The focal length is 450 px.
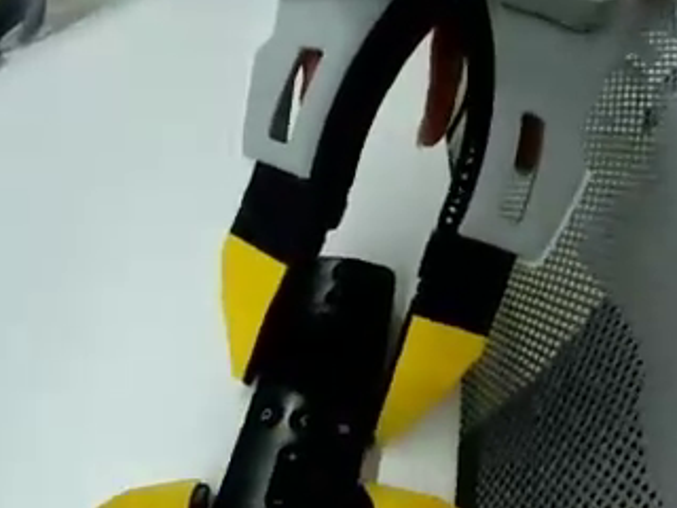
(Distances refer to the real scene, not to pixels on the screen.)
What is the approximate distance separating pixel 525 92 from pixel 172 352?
14.1 centimetres

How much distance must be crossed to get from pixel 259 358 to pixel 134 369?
4.9 centimetres

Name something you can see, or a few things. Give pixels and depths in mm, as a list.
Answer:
- black remote control [295, 481]: 112 mm

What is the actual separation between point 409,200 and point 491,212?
4.52 inches

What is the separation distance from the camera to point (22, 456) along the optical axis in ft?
0.377

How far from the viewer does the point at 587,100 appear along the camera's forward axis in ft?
0.297

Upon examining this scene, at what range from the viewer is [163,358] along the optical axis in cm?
15.0

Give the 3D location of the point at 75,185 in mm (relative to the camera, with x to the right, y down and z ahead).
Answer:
(-142, -39, 212)

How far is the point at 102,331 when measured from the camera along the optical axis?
0.154 m

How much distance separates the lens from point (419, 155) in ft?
0.812

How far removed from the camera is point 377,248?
19.6 centimetres

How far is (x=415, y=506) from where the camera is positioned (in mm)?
86

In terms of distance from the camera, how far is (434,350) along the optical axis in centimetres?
11.7

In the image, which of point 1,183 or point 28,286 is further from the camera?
point 1,183

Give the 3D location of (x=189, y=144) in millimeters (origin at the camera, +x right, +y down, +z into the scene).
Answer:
(-84, -63, 240)

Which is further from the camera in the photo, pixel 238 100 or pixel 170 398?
pixel 238 100

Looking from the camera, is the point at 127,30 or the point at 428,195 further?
the point at 127,30

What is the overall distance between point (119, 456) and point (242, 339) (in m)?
0.058
